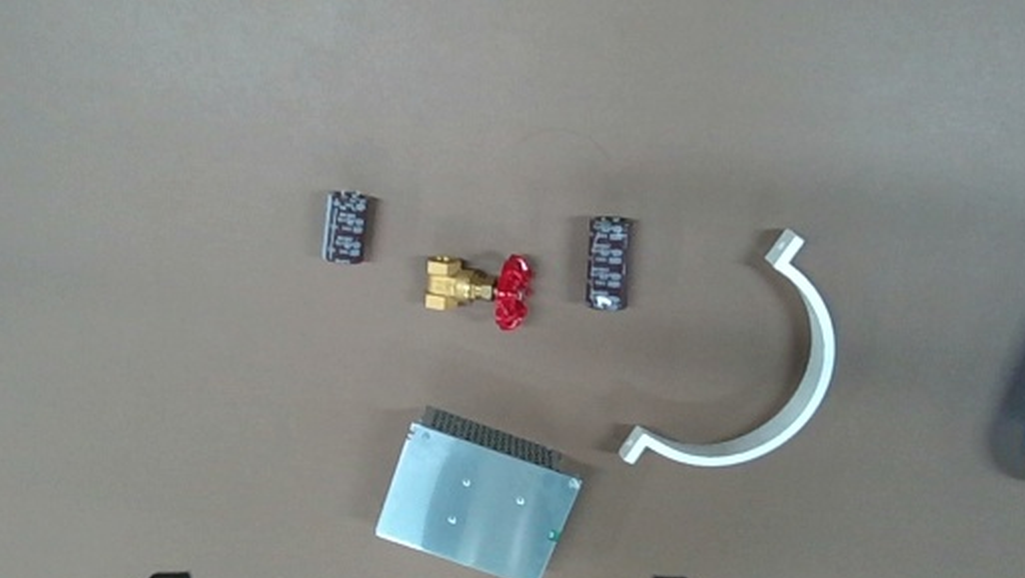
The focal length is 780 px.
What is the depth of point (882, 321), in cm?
54.9
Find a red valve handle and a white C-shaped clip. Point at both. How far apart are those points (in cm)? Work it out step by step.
Red valve handle: at (514, 279), depth ≈ 52.1 cm
White C-shaped clip: at (790, 419), depth ≈ 55.3 cm
Offset across the image ≈ 22.2 cm
Depth offset = 55.3 − 52.1 = 3.2 cm
Distance = √(offset across the image² + depth offset²) = √(22.2² + 3.2²) = 22.4 cm
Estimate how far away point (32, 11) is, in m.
0.533
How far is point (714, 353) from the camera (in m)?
0.564
